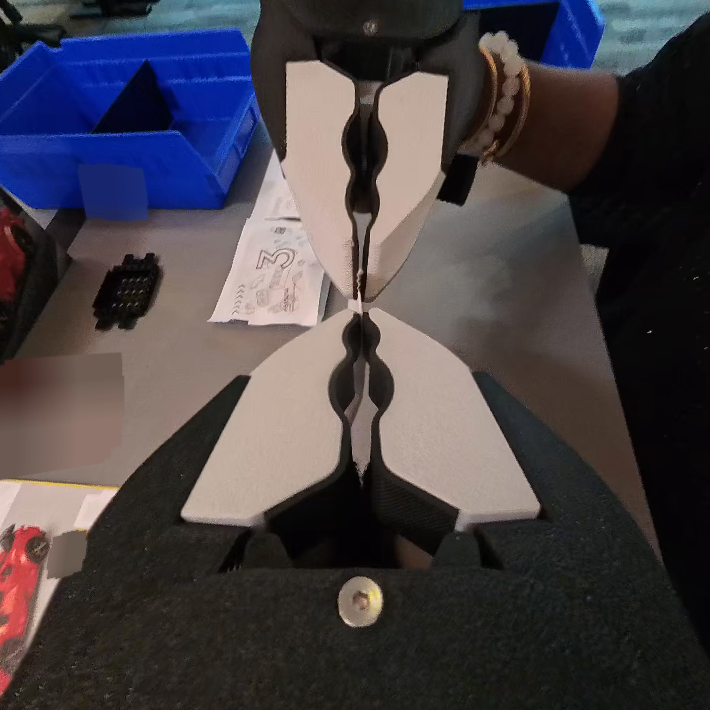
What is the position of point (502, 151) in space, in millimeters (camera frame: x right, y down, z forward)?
(102, -141, 252)

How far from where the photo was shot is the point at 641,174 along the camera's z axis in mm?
265

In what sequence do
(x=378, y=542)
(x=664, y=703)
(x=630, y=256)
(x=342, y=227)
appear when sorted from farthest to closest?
(x=630, y=256) → (x=378, y=542) → (x=342, y=227) → (x=664, y=703)

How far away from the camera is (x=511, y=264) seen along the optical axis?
1.194 ft

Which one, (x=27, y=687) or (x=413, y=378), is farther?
(x=413, y=378)

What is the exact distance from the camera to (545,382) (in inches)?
12.10

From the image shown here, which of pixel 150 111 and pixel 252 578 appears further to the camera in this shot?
pixel 150 111

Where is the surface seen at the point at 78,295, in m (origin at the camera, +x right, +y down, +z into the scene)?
(-0.294, -0.066, 0.408)

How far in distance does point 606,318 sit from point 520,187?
173 mm

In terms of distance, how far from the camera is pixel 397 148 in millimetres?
137

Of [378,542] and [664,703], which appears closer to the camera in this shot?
[664,703]

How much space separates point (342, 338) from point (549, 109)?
0.825 feet

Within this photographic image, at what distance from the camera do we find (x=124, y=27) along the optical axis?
2.361m

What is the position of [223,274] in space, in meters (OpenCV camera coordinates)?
(-0.138, -0.086, 0.399)

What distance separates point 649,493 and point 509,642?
0.298 meters

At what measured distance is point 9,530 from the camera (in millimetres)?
298

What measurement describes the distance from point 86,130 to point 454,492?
732mm

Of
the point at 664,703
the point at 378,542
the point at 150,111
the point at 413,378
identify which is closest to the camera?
the point at 664,703

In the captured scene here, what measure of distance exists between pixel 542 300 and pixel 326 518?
13.09 inches

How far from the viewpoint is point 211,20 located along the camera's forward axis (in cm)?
228.2

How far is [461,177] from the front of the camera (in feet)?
0.630

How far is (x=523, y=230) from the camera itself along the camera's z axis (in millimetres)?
383
